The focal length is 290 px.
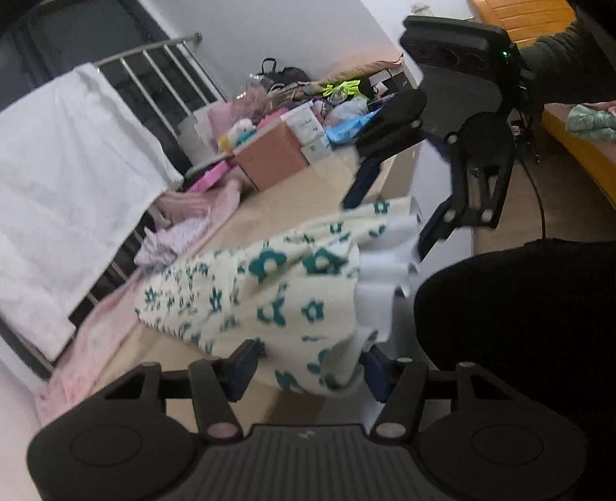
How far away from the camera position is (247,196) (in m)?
0.848

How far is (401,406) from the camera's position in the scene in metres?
0.069

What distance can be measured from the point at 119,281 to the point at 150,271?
166mm

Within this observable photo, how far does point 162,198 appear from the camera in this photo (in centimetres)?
81.3

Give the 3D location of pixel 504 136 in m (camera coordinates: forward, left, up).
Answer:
(0.151, -0.144, 0.102)

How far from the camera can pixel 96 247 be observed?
68.1 cm

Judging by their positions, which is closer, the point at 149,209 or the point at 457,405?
the point at 457,405

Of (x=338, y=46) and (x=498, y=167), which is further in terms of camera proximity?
(x=338, y=46)

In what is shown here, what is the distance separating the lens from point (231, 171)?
842mm

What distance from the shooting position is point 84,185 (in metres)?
0.647

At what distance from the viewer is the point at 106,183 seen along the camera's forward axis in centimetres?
69.7

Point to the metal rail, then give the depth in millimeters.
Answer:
(132,76), 810 millimeters

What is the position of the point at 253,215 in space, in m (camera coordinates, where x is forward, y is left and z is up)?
(0.611, 0.118, 0.136)

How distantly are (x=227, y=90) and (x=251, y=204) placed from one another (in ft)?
3.085

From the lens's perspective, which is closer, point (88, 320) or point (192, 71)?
point (88, 320)

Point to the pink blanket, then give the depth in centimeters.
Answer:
[100, 332], 51.2 centimeters

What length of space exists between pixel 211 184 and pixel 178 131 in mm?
397

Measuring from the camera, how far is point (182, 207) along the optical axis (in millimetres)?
840

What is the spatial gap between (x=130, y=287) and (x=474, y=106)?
2.946ft
